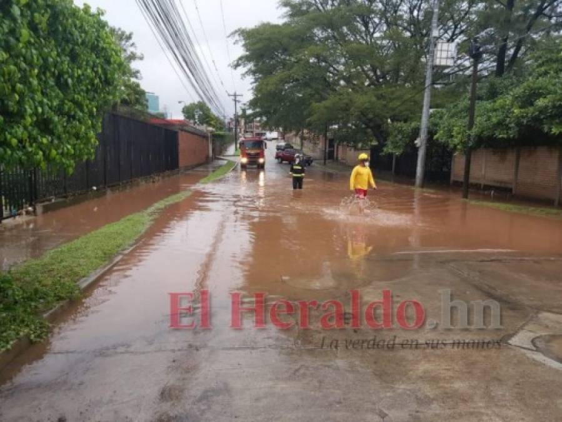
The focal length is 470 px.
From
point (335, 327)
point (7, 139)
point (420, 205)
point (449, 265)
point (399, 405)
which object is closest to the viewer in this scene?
point (399, 405)

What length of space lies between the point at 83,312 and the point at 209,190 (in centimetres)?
1407

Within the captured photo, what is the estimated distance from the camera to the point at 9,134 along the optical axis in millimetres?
3934

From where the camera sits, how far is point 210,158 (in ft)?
168

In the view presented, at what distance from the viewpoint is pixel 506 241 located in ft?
31.1

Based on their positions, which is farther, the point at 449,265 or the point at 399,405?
the point at 449,265

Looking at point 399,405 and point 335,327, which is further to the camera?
point 335,327

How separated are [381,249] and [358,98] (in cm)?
1828

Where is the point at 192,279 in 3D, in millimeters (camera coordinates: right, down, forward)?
(-1226, 948, 6473)

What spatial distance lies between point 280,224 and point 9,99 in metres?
7.79

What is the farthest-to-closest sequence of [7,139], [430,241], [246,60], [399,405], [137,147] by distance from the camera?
1. [246,60]
2. [137,147]
3. [430,241]
4. [7,139]
5. [399,405]

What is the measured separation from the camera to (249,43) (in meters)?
32.0

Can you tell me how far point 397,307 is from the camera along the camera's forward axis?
532cm

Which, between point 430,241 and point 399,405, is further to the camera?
point 430,241

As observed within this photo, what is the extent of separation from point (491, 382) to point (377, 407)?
1.04 metres

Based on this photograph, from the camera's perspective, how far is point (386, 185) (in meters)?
24.3

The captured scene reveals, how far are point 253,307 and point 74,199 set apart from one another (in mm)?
9825

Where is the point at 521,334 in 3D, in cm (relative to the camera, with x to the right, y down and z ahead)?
(237, 122, 460)

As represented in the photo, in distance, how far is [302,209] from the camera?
14.0 metres

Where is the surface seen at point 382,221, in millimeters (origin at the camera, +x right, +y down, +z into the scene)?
(2646, 261, 12156)

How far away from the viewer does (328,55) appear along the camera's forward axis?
28250 mm

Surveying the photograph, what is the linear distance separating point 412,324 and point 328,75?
27212 mm

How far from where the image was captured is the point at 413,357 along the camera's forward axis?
13.4 feet
